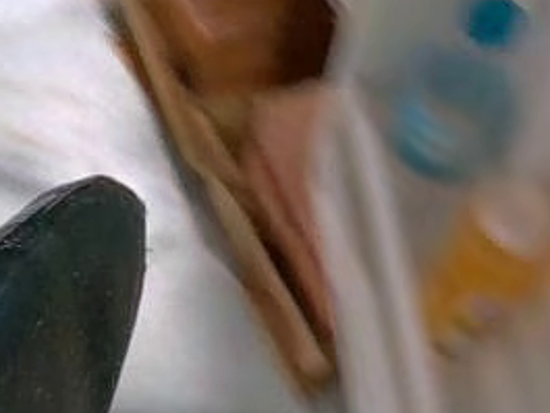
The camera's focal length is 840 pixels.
Prompt: i need the depth for the surface at 341,160
Options: 0.153 m | 0.537 m | 0.353 m | 0.233 m
Response: 0.537 m

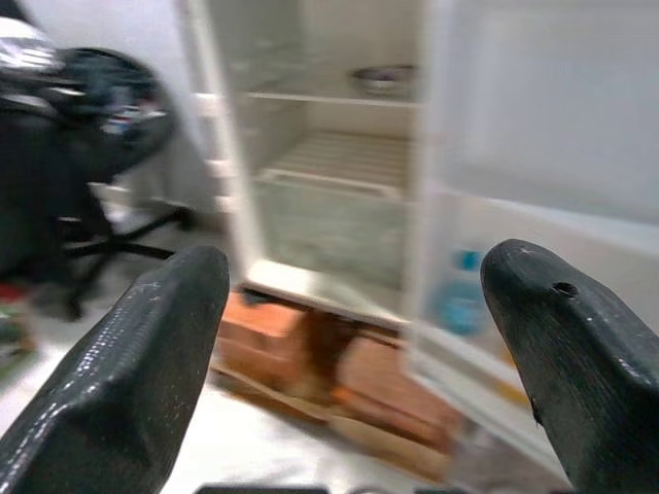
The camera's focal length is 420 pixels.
Prompt: i need the depth for the surface at 424,230
Options: 0.513 m | 1.048 m | 0.123 m | 0.251 m
Response: 0.513 m

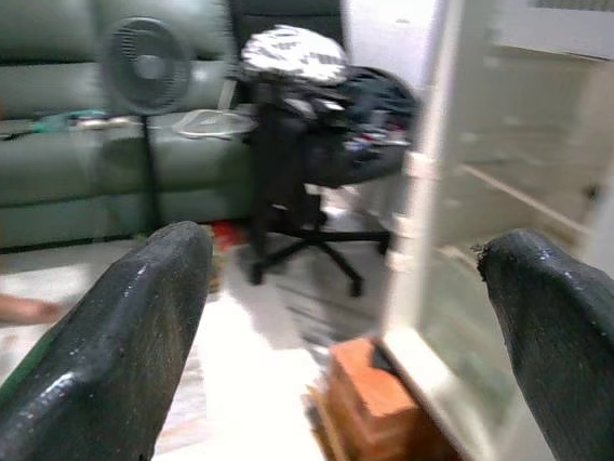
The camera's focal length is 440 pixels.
Prompt: i need the depth for the surface at 576,355
Options: 0.702 m | 0.150 m | 0.324 m | 0.069 m
Response: 0.069 m

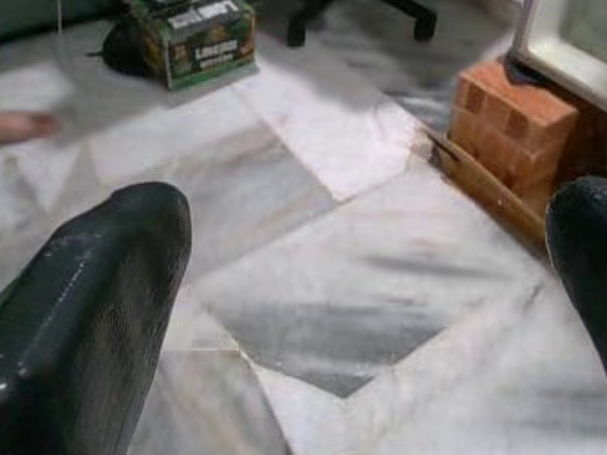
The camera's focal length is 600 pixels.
Prompt: i need the depth for the surface at 242,226
Options: 1.071 m | 2.124 m
Response: 1.071 m

